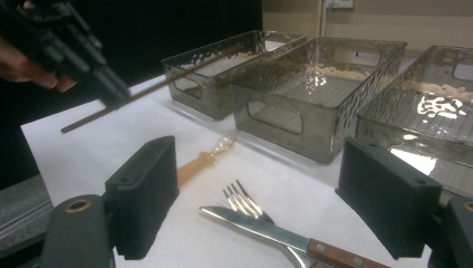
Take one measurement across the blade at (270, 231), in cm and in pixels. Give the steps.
Real span ~ 10.2 cm
Edge pixels: (205, 206), (307, 245)
Span in the image = sqrt((307 - 205)**2 + (245 - 206)**2) = 109 px
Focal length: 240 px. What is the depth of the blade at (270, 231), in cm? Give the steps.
Distance = focal length * real span / span in the image = 240 * 10.2 / 109 = 22.5 cm
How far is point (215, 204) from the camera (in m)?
0.255
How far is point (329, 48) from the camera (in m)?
0.471
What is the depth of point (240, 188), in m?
0.271
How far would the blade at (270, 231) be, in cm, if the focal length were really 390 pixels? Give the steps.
Distance = focal length * real span / span in the image = 390 * 10.2 / 109 = 36.5 cm
